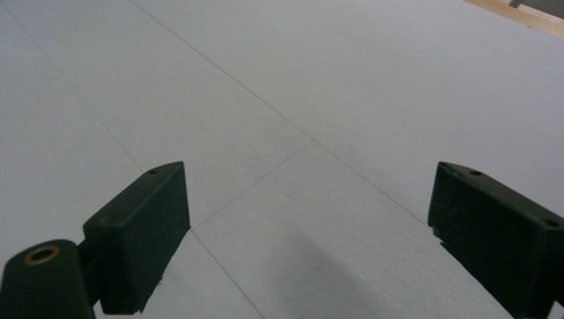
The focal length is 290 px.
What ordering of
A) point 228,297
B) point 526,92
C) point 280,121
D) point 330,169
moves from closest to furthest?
point 228,297
point 330,169
point 280,121
point 526,92

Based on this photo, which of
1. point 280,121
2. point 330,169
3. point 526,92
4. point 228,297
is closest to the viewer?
point 228,297

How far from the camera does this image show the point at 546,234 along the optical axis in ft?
0.193

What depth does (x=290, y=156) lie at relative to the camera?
182mm

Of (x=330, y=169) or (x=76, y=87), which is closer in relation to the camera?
(x=330, y=169)

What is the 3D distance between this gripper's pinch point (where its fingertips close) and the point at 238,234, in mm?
58

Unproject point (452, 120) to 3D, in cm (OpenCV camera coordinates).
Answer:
(12.6, -2.9, 21.2)

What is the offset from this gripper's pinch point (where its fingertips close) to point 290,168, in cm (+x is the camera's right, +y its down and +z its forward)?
(-0.3, -0.1, 6.4)

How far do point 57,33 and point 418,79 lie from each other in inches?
11.99

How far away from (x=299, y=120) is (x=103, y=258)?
156mm

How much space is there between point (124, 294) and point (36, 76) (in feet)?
0.724

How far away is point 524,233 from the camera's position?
0.062 metres

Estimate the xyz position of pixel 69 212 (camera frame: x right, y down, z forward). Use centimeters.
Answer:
(-11.0, 2.8, 14.9)

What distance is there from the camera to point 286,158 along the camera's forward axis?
0.180 m

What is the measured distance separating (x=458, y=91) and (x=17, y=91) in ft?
1.074

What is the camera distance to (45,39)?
236 millimetres

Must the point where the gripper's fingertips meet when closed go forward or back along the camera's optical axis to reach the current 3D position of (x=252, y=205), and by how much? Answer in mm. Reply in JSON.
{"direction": "forward", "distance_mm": 47}

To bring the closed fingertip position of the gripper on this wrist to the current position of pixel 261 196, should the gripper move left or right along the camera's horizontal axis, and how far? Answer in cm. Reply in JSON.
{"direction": "left", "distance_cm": 2.0}

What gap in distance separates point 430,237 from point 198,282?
4.75 inches

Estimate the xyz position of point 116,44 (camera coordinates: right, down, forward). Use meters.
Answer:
(-0.137, -0.095, 0.239)

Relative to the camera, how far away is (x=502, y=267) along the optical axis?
0.068 m

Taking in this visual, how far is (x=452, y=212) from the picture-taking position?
83 millimetres

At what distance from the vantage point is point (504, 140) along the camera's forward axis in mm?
203

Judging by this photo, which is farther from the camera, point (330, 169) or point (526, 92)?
point (526, 92)

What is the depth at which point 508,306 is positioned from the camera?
0.217 ft

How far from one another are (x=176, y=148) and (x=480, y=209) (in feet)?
0.519
